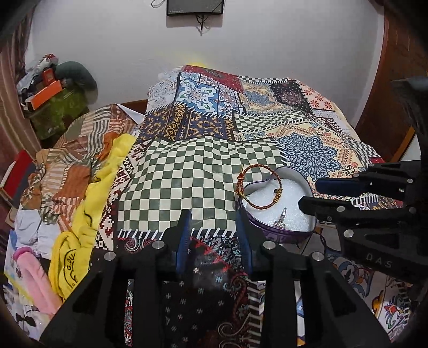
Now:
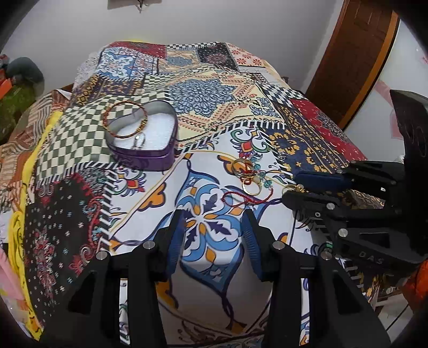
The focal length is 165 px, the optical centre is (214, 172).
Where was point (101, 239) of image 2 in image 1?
[249, 315]
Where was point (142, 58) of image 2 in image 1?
[224, 91]
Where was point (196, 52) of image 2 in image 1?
[270, 88]
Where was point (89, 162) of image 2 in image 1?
[216, 229]
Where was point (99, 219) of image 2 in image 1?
[247, 297]
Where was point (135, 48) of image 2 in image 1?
[212, 76]
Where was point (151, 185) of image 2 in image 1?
hidden
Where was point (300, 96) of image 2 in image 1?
[375, 154]
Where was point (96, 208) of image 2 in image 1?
[241, 287]
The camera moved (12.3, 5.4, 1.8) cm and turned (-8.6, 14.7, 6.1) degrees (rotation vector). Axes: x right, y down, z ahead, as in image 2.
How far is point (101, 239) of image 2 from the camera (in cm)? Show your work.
Match in image 1: (249, 315)
Lens distortion: too large to triangulate
Depth ~ 11.9 cm
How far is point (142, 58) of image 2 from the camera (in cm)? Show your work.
Match in image 1: (224, 91)
Lens distortion: too large to triangulate
Depth ~ 41.6 cm
